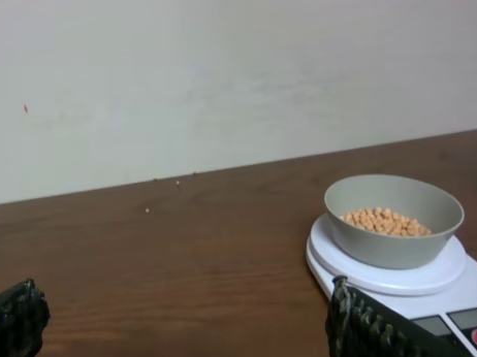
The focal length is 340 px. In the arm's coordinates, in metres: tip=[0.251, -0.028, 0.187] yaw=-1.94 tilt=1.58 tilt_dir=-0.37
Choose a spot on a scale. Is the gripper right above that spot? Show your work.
Scale: pixel (447, 294)
Where the gripper would land: below the picture
Error right in the picture ≈ 0.209 m
Error up in the picture ≈ 0.153 m
Picture right, in the arm's axes = (cos(yaw), sin(yaw)) = (cos(-1.94), sin(-1.94)) = (-0.361, -0.933)
Picture up, in the arm's axes = (-sin(yaw), cos(yaw)) = (0.933, -0.361)
Move = error right * picture right + error up * picture up = 0.209 * (-0.361, -0.933) + 0.153 * (0.933, -0.361) = (0.067, -0.250) m
New position = tip + move = (0.251, -0.028) + (0.067, -0.250) = (0.318, -0.278) m
Length of the move = sqrt(0.067^2 + (-0.250)^2) = 0.259 m
Lined up (within 0.02 m)? 0.259 >= 0.02, so no
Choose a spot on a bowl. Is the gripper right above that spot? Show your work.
Bowl: pixel (412, 197)
Where the gripper would land: below the picture
Error right in the picture ≈ 0.224 m
Error up in the picture ≈ 0.244 m
Picture right, in the arm's axes = (cos(yaw), sin(yaw)) = (cos(-1.94), sin(-1.94)) = (-0.361, -0.933)
Picture up, in the arm's axes = (-sin(yaw), cos(yaw)) = (0.933, -0.361)
Move = error right * picture right + error up * picture up = 0.224 * (-0.361, -0.933) + 0.244 * (0.933, -0.361) = (0.147, -0.297) m
New position = tip + move = (0.251, -0.028) + (0.147, -0.297) = (0.398, -0.325) m
Length of the move = sqrt(0.147^2 + (-0.297)^2) = 0.331 m
Lined up (within 0.02 m)? 0.331 >= 0.02, so no
